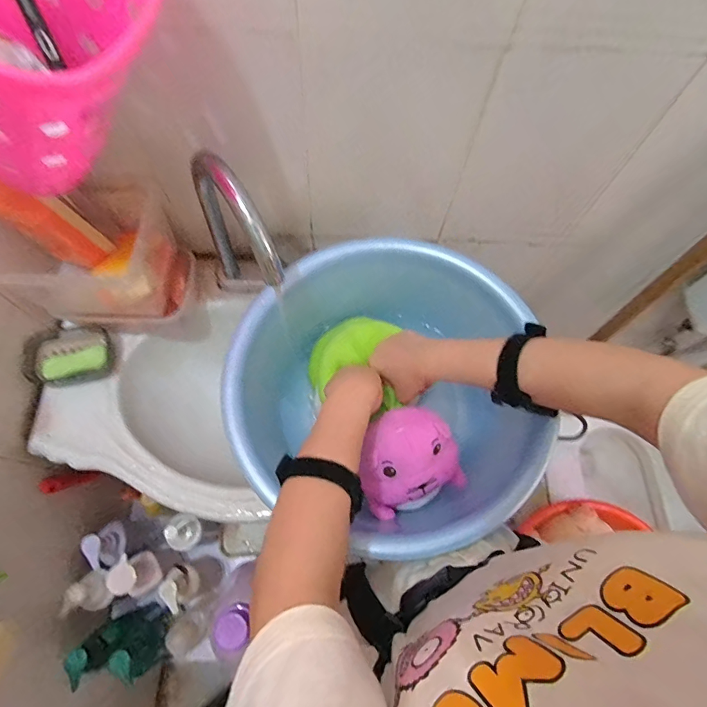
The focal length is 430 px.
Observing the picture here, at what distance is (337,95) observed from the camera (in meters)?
0.476

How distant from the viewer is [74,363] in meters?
0.642

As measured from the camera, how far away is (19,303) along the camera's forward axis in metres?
0.601

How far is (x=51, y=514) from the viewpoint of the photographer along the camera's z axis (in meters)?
0.719

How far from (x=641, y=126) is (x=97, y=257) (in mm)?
736

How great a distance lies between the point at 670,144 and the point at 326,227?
491mm

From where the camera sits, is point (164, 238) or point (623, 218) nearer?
point (164, 238)

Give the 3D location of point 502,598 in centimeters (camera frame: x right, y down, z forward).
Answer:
(9.4, 15.4, 27.2)

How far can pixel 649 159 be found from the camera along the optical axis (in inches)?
24.95

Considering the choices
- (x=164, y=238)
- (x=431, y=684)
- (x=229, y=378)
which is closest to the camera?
(x=431, y=684)

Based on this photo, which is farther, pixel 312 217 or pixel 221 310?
pixel 221 310

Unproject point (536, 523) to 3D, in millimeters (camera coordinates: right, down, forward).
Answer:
(441, 410, 1041)

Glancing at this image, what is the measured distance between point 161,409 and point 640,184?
84.3cm

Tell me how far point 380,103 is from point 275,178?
0.172 metres

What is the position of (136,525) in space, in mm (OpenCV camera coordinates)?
(-438, 347, 871)

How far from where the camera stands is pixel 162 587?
700 mm

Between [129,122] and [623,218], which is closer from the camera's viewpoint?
[129,122]

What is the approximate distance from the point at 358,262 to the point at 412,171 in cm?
14.0

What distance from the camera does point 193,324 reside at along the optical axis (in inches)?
28.77

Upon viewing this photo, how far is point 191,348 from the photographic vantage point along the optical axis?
745 mm

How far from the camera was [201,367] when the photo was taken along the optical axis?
0.753 meters

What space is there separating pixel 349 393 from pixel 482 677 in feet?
0.902

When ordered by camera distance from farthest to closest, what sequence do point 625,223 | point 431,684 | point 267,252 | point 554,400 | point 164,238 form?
1. point 625,223
2. point 164,238
3. point 267,252
4. point 554,400
5. point 431,684
